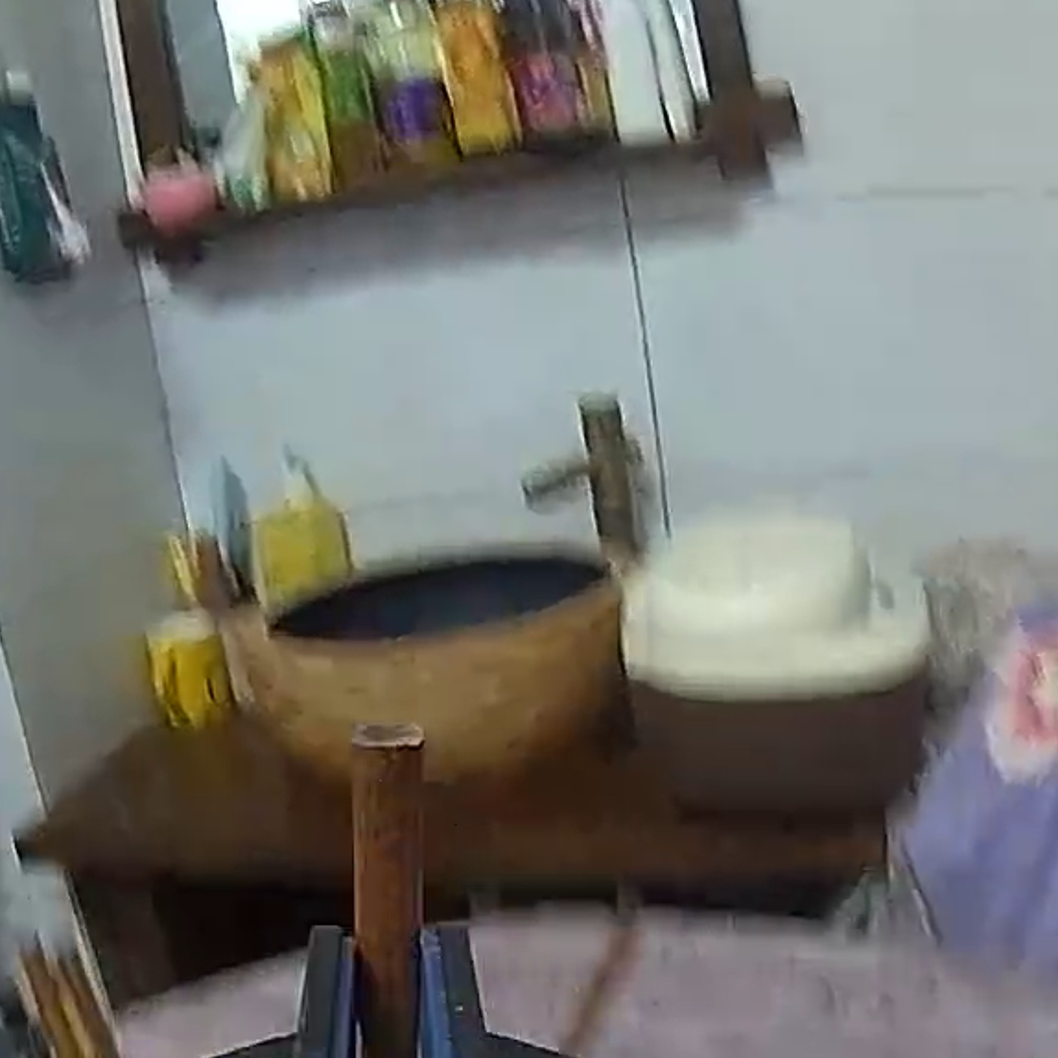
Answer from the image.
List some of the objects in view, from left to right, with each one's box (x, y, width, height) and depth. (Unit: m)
1. yellow cylindrical container: [146, 610, 88, 120]; 1.278 m
2. brown wash basin: [230, 549, 391, 233]; 0.914 m
3. yellow soap bottle: [251, 455, 101, 155]; 1.308 m

